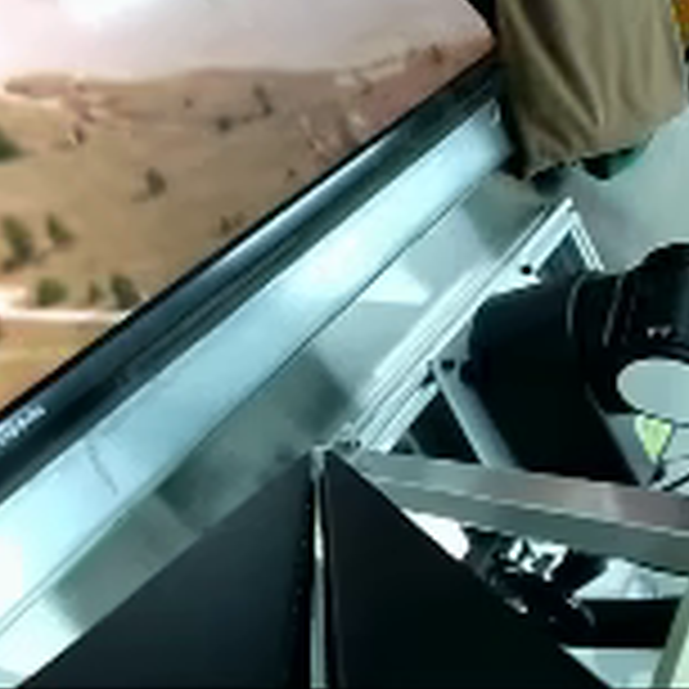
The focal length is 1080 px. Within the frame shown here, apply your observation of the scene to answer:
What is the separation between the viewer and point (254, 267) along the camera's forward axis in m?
0.598

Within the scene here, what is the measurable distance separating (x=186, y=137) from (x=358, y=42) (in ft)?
0.613

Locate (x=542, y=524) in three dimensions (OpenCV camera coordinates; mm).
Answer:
(75, 68, 413)

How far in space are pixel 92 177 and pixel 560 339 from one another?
0.927ft

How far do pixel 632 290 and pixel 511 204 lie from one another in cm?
20.4

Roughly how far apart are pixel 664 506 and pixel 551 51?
19.95 inches

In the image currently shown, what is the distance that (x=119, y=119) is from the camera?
53.5 centimetres

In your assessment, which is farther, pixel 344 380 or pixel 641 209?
pixel 641 209

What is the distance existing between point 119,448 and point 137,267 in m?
0.097

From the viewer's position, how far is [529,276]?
2.467 ft

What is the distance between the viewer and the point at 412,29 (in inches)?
29.87

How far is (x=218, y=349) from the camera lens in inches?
21.43

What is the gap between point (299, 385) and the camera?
585 millimetres

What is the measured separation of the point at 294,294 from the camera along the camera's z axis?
1.957ft

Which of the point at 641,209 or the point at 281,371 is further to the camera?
the point at 641,209

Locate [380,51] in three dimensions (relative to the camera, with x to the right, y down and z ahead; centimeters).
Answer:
(2.4, -19.7, 72.4)

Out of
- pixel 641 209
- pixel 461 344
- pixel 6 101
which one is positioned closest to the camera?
pixel 6 101

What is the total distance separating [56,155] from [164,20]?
11.9 cm

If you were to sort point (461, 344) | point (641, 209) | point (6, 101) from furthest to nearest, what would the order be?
point (641, 209) → point (461, 344) → point (6, 101)

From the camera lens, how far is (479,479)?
1.517 ft

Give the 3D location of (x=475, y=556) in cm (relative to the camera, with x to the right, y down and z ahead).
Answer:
(7.8, 12.6, 64.9)

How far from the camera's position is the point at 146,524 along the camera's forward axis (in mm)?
489
